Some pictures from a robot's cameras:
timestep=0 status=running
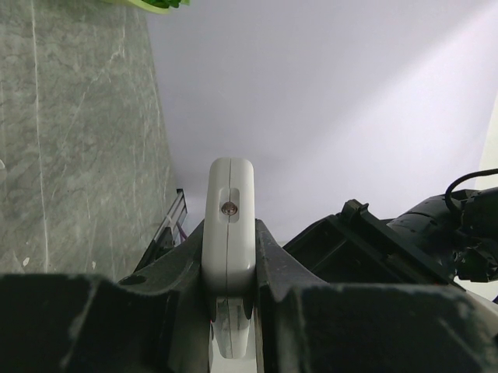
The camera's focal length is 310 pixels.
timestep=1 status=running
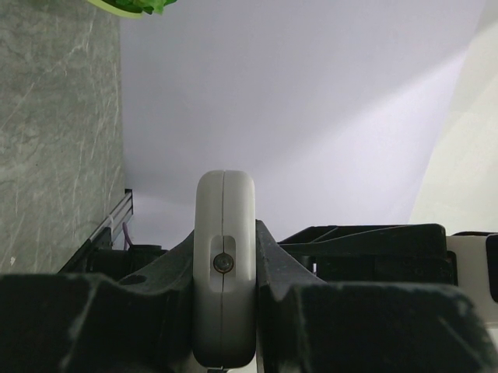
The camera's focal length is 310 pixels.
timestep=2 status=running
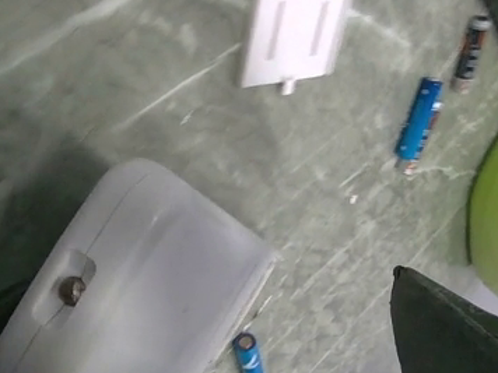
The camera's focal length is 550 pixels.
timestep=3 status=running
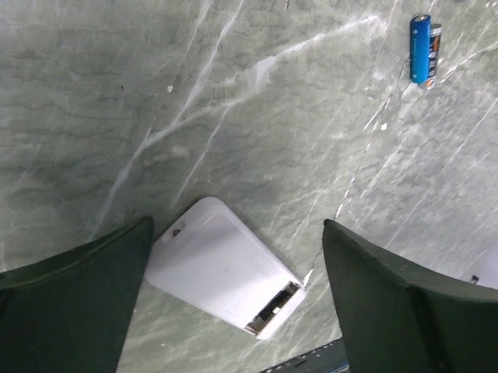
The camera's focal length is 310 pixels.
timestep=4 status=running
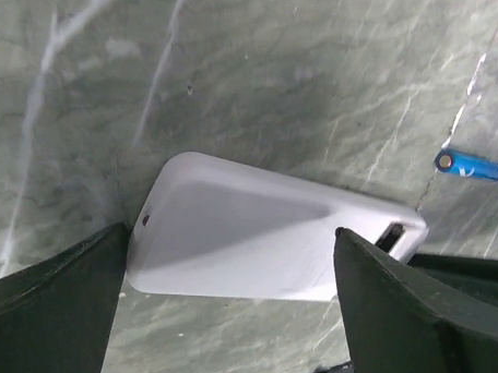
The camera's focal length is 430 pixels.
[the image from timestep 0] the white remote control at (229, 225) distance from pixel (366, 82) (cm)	77.4
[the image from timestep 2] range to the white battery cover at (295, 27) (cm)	17.5
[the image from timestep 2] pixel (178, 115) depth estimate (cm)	15.6
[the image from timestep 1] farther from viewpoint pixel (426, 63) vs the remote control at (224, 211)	pixel (426, 63)
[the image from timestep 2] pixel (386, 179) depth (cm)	30.4
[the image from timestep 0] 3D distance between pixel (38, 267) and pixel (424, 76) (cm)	87.4
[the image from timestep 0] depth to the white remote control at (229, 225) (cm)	9.5
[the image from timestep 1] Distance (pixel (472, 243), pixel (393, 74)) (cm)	72.8
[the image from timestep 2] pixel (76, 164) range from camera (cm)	13.6
